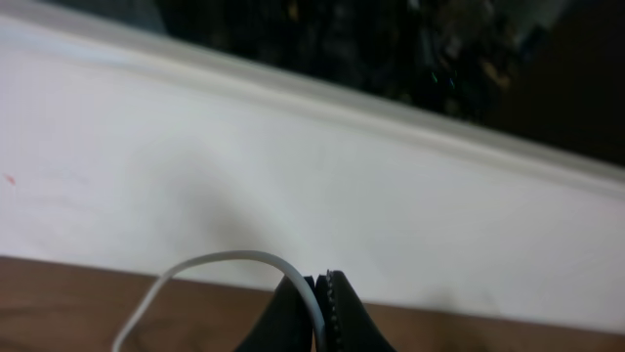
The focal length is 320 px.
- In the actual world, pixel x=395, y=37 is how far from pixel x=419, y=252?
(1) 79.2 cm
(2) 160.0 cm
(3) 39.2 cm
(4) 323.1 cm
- 2
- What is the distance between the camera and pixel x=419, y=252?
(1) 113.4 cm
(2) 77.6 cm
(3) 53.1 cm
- 3
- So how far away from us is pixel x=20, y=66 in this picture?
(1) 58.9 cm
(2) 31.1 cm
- 2
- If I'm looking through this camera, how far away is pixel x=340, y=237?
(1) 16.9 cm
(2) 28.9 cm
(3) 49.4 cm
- 3
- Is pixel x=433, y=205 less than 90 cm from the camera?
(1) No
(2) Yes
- 2
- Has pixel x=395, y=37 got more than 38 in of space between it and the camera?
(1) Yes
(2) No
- 1
